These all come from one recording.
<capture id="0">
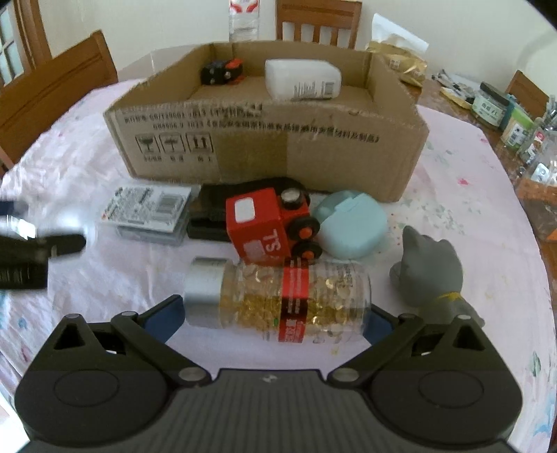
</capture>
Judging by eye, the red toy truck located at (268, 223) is 133 mm from the camera.
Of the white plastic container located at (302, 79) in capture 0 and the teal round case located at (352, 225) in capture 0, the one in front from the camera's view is the teal round case.
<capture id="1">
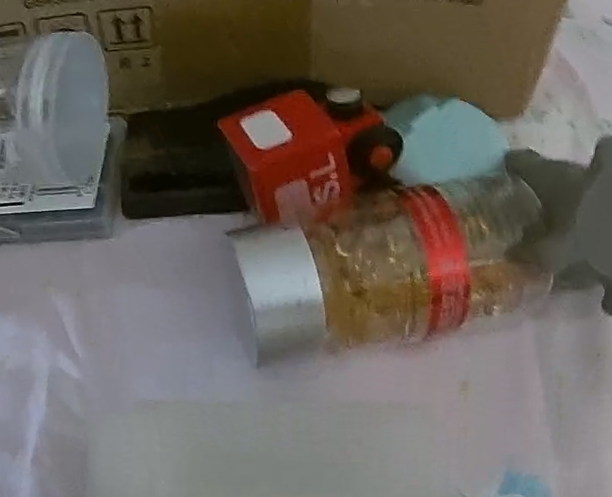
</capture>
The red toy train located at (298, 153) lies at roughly 176 mm from the camera.
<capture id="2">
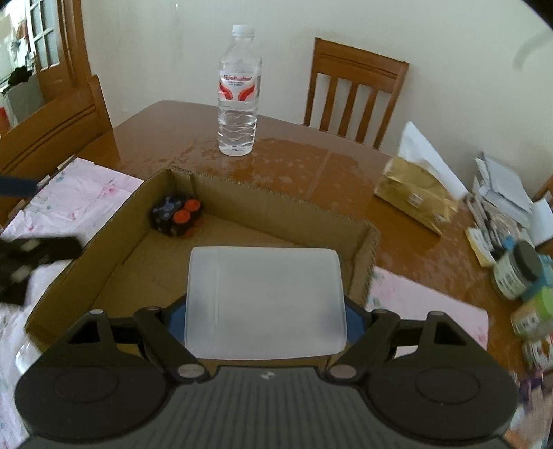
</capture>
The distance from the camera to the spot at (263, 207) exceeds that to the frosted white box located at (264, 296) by 161 mm.
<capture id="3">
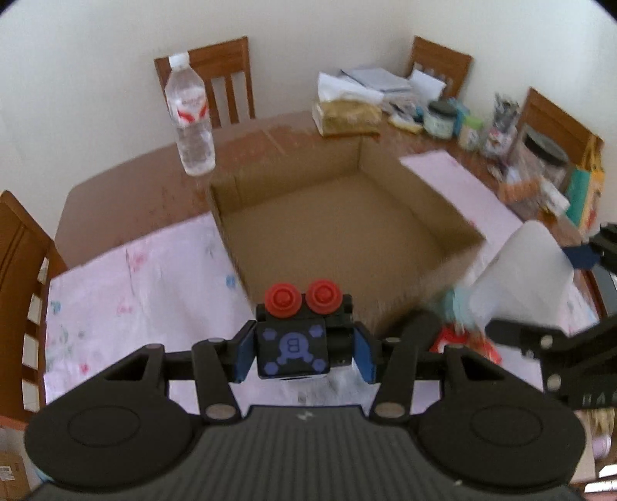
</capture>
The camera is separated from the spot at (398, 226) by 365 mm.
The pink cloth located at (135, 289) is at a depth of 320 mm.
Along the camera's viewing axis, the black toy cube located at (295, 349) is 132 mm out.
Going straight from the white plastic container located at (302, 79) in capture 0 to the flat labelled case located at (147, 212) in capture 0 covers 220 mm.
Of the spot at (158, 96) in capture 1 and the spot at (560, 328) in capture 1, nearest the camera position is the spot at (560, 328) in capture 1.
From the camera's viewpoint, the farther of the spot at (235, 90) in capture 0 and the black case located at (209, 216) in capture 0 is the spot at (235, 90) in capture 0.
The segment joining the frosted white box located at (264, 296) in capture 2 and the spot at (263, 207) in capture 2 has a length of 172 mm.
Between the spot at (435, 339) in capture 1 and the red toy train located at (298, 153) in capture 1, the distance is 73 mm.
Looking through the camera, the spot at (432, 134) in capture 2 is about 897 mm away.
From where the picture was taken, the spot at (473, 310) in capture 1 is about 175 mm away.
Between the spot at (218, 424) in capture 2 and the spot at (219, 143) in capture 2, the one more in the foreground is the spot at (218, 424) in capture 2.
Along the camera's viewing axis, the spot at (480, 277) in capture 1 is 170 mm out.
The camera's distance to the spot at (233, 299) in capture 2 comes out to 114 mm.
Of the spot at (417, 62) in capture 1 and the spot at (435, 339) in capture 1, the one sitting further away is the spot at (417, 62) in capture 1.
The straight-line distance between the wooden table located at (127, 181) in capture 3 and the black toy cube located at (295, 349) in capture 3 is 532 mm.
